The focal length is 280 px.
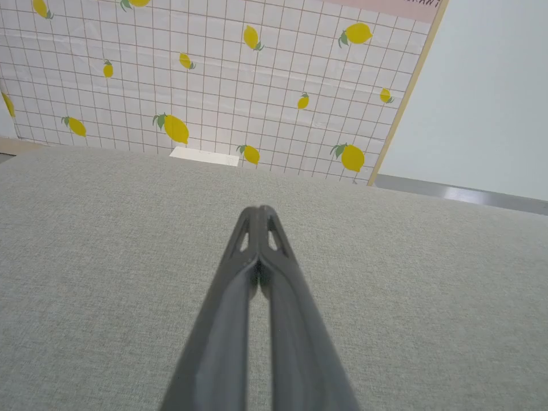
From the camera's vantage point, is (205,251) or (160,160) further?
(160,160)

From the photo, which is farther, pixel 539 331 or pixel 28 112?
pixel 28 112

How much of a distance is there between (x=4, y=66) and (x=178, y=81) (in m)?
0.553

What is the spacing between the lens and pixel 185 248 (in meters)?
0.260

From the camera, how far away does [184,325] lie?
20.0 cm

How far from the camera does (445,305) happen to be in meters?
0.266

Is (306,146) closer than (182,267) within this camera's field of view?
No

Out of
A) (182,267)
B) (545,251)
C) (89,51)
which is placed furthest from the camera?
(89,51)

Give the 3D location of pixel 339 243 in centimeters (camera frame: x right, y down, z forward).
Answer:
(6.9, 4.0, 30.9)

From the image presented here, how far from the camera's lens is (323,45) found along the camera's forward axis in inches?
30.02

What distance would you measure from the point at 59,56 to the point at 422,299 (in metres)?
1.049

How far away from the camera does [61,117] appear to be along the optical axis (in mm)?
850

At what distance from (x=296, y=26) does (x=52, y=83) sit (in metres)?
0.761

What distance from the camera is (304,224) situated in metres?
0.326

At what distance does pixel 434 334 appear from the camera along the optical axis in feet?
0.781

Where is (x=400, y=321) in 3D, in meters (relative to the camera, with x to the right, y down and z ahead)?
(0.103, 0.095, 0.242)

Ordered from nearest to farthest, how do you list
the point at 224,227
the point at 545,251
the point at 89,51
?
the point at 224,227 → the point at 545,251 → the point at 89,51

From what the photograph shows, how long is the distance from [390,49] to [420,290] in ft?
2.408

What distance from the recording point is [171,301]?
0.214 m

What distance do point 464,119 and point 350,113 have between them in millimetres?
512

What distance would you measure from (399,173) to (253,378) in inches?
46.14

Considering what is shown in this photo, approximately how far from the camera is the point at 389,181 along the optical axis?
1.218m

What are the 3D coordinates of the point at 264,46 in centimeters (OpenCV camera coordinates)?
(-2.7, -44.3, 75.9)
